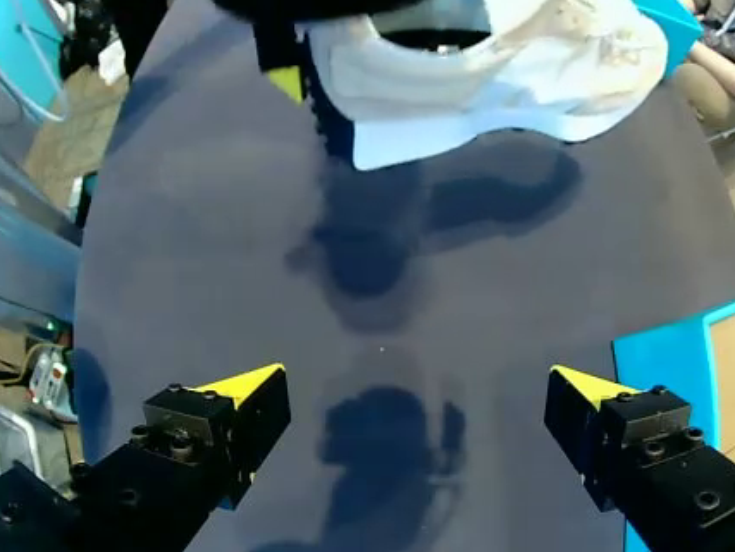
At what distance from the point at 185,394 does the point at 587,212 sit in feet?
1.39

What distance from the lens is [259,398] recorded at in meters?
0.10

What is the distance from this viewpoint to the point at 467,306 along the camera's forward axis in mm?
344

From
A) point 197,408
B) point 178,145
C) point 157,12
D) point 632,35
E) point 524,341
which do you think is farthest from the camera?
point 157,12

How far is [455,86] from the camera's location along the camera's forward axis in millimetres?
161

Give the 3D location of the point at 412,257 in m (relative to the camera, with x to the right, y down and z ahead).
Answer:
(0.044, -0.019, 0.359)

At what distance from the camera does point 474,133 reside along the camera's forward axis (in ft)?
0.69

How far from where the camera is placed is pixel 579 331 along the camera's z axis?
0.33 metres

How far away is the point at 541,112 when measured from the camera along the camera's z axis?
0.627ft

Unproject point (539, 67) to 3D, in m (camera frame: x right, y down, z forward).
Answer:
(0.091, -0.113, 0.157)

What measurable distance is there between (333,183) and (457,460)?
311 mm

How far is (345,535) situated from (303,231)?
12.44 inches

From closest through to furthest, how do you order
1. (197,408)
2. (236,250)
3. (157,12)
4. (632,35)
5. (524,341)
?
(197,408)
(632,35)
(524,341)
(236,250)
(157,12)

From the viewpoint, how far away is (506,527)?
0.931 ft

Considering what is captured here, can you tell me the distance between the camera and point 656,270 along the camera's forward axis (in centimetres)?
33.7

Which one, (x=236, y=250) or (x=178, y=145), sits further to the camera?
(x=178, y=145)

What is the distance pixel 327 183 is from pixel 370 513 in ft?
1.13

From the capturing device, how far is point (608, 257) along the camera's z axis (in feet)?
1.14

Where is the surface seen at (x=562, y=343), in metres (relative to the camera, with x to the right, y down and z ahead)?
(0.195, 0.073, 0.327)

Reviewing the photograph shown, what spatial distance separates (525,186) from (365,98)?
269mm

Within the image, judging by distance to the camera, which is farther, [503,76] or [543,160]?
[543,160]

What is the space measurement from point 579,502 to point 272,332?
0.37 meters

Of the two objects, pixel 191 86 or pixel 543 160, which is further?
pixel 191 86
